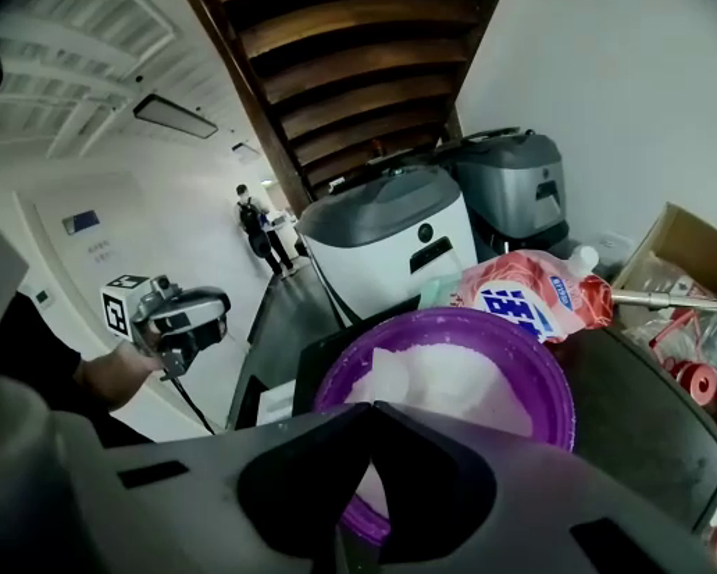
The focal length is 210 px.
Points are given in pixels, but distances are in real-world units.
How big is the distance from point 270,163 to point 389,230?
4.415 ft

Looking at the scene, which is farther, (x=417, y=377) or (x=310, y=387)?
(x=310, y=387)

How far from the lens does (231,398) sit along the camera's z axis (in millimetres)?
1630

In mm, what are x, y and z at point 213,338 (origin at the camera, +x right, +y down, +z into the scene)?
(-223, 75, 281)

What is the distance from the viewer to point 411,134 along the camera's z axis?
149.0cm

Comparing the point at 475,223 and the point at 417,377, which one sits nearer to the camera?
the point at 417,377

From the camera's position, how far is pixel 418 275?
58.7 centimetres

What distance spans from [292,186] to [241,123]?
2427mm

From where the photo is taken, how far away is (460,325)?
16.7 cm

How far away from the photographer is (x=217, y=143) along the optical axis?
2727mm

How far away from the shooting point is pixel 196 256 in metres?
1.934

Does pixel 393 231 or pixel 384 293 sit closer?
pixel 393 231

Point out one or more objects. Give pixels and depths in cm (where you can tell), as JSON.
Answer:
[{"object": "tub", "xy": [544, 380], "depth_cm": 10.1}, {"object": "pink pouch", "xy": [530, 300], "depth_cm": 20.1}, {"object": "scoop", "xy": [389, 369]}, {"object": "open box", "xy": [710, 282]}, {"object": "powder", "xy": [464, 370], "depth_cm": 16.7}]

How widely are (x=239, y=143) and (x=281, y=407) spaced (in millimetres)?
3982

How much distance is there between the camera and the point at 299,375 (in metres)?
0.395

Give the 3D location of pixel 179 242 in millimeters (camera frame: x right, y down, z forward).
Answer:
(-1774, -462, 1734)

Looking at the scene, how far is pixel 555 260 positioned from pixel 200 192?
337.9 cm

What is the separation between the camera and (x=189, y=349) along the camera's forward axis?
10.53 inches
